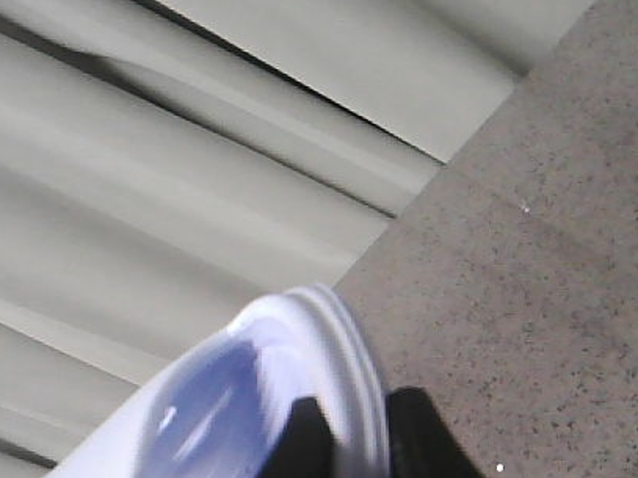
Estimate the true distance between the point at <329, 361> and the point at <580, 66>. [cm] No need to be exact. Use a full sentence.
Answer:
The direct distance between the point at <329, 361> and the point at <580, 66> works out to 45 cm.
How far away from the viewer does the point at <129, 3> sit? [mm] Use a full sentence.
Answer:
The camera sees the point at <129, 3> at a depth of 591 mm.
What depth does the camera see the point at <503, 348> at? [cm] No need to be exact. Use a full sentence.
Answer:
The estimated depth of the point at <503, 348> from the camera is 44 cm.
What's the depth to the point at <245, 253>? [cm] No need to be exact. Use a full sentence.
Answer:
In camera coordinates, the point at <245, 253> has a depth of 76 cm.
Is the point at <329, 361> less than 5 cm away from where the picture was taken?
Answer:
No.
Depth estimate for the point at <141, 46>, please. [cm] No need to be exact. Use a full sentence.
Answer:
From where the picture was taken, the point at <141, 46> is about 60 cm away.
